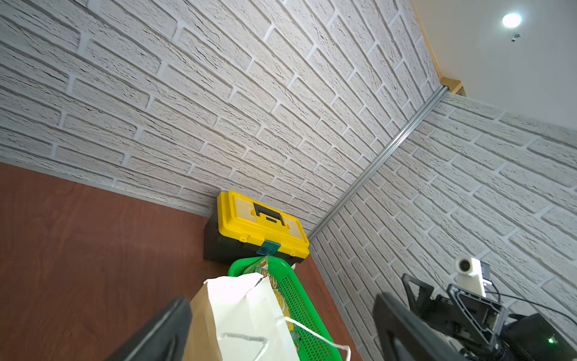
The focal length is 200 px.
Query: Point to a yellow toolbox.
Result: 259,225
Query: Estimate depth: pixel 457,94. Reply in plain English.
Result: Somewhere near 84.7 cm.
